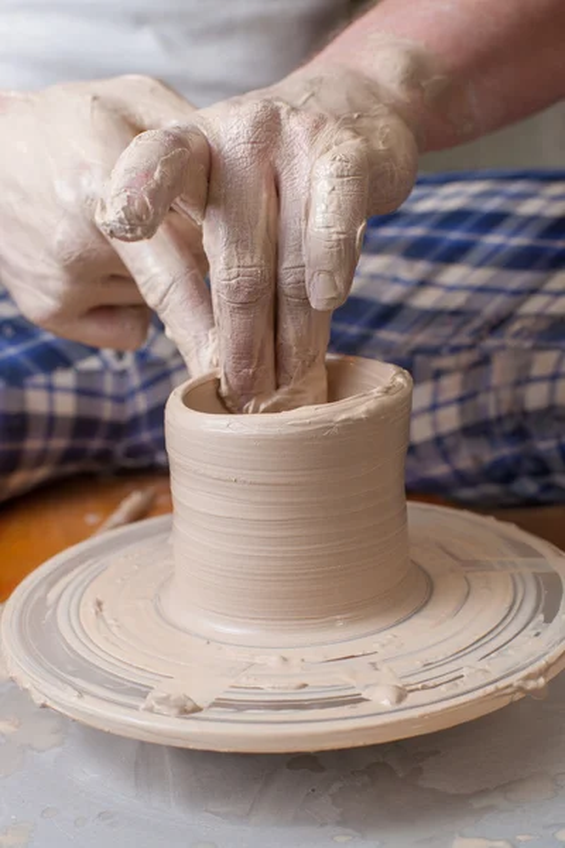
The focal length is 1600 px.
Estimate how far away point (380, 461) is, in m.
0.591
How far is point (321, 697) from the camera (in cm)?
54.7
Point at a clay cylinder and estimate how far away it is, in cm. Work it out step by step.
Position in the image: (287, 508)
Edge pixels: (202, 635), (383, 363)
Size in pixels = sqrt((383 - 202)**2 + (635 - 363)**2) = 327 px
Physical size ~ 12.0 cm
Depth = focal length * physical size / size in pixels = 1600 * 12.0 / 327 = 58.7 cm
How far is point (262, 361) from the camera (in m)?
0.619
